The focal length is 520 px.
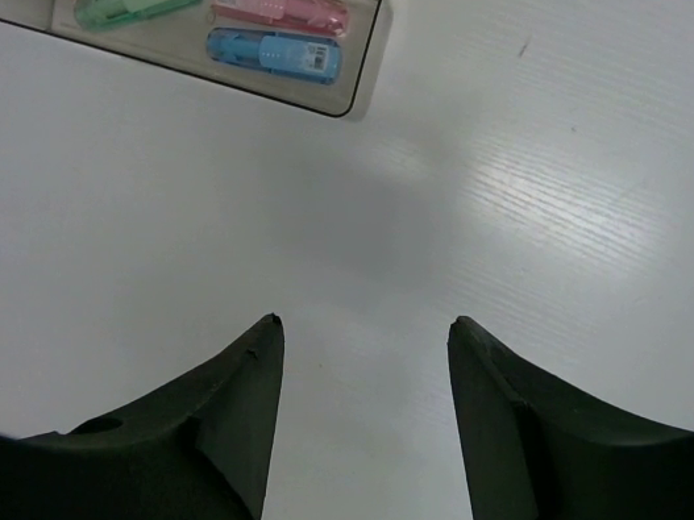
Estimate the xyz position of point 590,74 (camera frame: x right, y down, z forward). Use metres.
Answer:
(0.147, -0.112, 0.300)

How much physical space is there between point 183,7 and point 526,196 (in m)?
0.251

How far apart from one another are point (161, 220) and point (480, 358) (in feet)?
1.013

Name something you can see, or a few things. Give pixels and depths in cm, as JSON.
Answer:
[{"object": "worktop", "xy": [577, 191], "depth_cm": 31.5}]

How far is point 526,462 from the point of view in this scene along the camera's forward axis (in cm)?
7.4

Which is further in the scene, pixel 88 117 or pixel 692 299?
pixel 88 117

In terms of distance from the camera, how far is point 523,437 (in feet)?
0.248

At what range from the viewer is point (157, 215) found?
36.8 cm

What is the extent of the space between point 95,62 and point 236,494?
1.134ft

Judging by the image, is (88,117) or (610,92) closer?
(610,92)

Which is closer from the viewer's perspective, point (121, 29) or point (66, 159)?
point (121, 29)

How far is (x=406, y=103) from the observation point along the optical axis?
12.71 inches

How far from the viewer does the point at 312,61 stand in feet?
1.024

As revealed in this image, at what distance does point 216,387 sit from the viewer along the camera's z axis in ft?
0.306

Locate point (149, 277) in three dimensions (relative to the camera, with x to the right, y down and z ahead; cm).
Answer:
(-14.1, 1.2, 37.9)

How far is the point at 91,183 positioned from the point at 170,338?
12.3 centimetres

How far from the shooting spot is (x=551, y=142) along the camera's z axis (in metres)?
0.312

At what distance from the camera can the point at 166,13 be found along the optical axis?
336 mm
